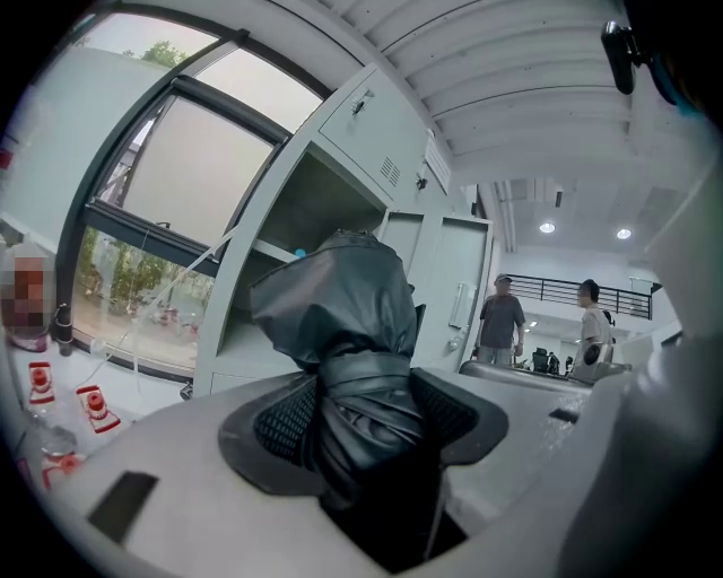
Question: I want to know how far point (331, 194) is from the camera. Answer in millimeters.
Answer: About 470 millimetres.

Question: Estimate how far from the lens point (395, 210) is. Answer in millimeters.
Answer: About 410 millimetres.

Question: More than 100 millimetres between the camera and point (270, 191)?
Answer: Yes.

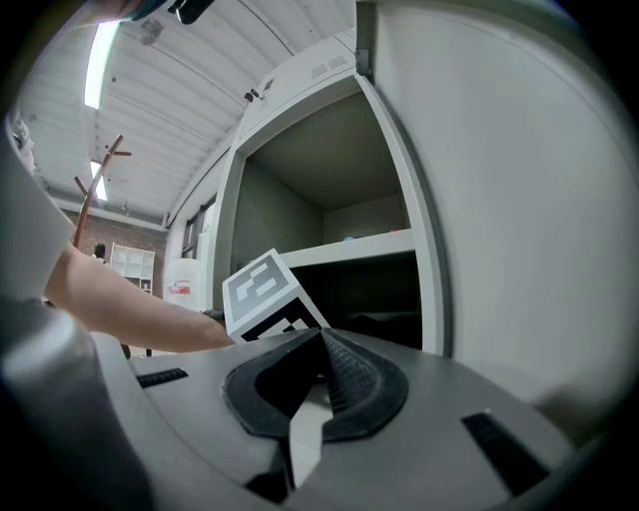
Question: I want to know how far point (247, 333) is from the camera. Answer in millimeters.
Answer: About 94 millimetres.

Question: Estimate how far from the lens point (310, 318) is. Answer in millimeters.
Answer: About 113 millimetres.

Question: More than 1000 millimetres between the camera and point (202, 245)?
Answer: Yes.

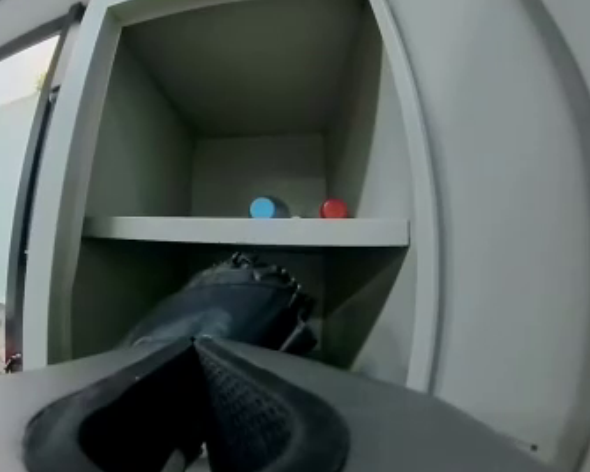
Question: I want to know how far point (120, 182) is from the camera. Answer in millimeters.
Answer: About 261 millimetres.

Question: Estimate how far from the lens point (67, 374) is. Answer in millimeters.
Answer: About 59 millimetres.

Question: More than 380 millimetres between the camera and point (147, 226)?
Answer: No.

